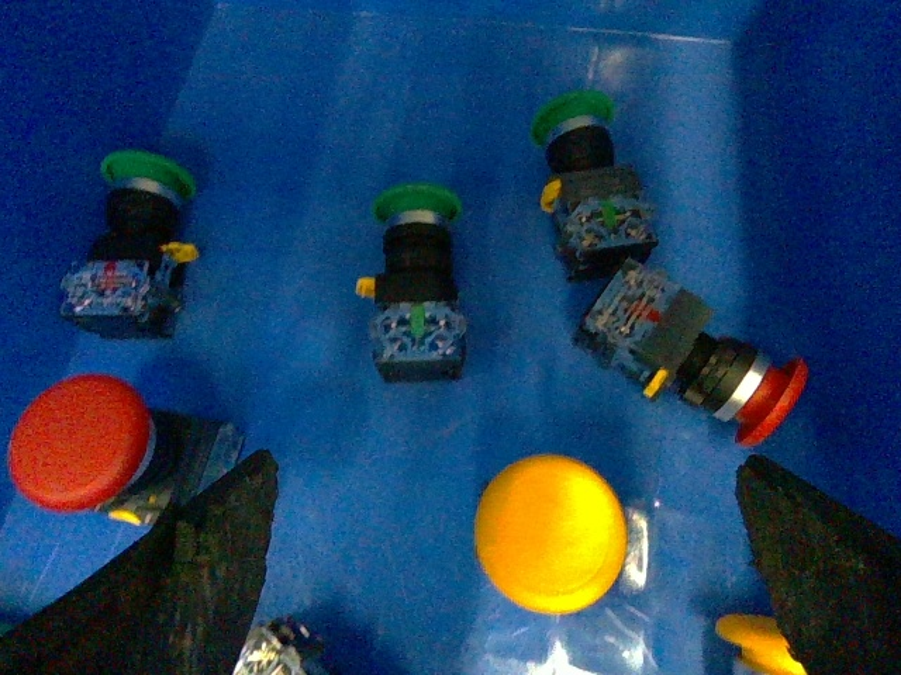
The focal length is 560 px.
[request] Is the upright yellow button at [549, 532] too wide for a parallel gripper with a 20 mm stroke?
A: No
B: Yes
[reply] B
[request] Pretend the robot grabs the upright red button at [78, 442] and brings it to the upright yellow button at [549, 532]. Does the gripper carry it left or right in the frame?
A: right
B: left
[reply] A
